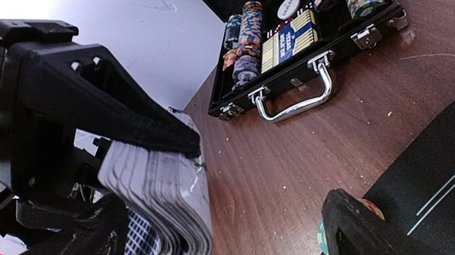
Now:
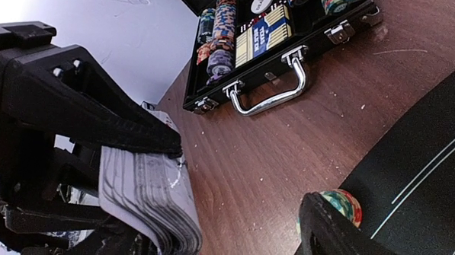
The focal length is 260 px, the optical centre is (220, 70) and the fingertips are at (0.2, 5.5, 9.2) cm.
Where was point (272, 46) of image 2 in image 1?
[298, 51]
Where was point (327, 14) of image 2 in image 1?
[353, 18]
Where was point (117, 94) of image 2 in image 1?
[137, 92]
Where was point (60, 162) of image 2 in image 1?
[78, 161]
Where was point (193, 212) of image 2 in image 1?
[205, 213]
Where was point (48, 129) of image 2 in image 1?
[62, 119]
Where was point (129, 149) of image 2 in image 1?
[145, 146]
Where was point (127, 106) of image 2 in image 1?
[146, 104]
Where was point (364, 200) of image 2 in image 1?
[388, 212]
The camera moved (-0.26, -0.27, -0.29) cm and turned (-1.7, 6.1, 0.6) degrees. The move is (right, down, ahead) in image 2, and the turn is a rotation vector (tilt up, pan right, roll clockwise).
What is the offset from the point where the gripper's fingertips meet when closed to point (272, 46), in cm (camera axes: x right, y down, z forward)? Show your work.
Match in image 1: (298, 51)
Lens distortion: small
With the camera's turn undone = (298, 51) rotated by (1.7, -6.1, -0.6) degrees = (269, 43)
Disparity in x = 269 - 272 = -3 px, too small to triangulate
Depth by eye ≈ 30.0 cm
Right of the camera ≈ 6.1 cm
Down from the camera ≈ -2.9 cm
Offset = (right, down, depth) - fingertips = (6.1, -2.9, 30.0) - (0.2, 5.5, 9.2) = (5.9, -8.4, 20.8) cm
Between the fingers? no
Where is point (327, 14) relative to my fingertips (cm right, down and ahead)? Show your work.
Match in image 1: (353, 18)
Lens distortion: too large to triangulate
Depth by eye ≈ 24.0 cm
Right of the camera ≈ 10.6 cm
Down from the camera ≈ -5.6 cm
Offset = (right, down, depth) - fingertips = (10.6, -5.6, 24.0) - (0.2, 5.5, 9.2) = (10.4, -11.1, 14.8) cm
Between the fingers? no
